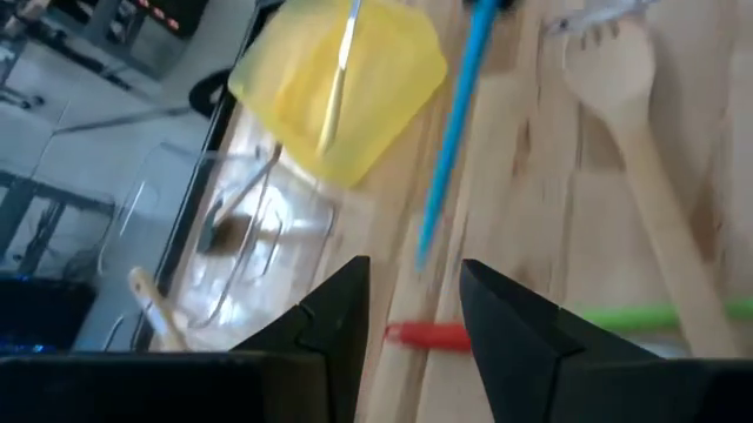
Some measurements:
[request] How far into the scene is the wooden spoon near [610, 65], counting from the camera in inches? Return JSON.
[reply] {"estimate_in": 12.6}
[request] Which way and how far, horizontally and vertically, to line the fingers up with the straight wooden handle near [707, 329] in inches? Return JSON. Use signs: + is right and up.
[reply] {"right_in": 6.8, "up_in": -3.0}
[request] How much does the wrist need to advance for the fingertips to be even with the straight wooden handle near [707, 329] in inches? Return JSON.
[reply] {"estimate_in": 3.2}
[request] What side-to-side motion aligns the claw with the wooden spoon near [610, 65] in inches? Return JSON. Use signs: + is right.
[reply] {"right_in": 7.3}
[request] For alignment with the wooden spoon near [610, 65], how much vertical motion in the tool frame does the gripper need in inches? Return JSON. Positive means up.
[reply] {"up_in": 2.6}
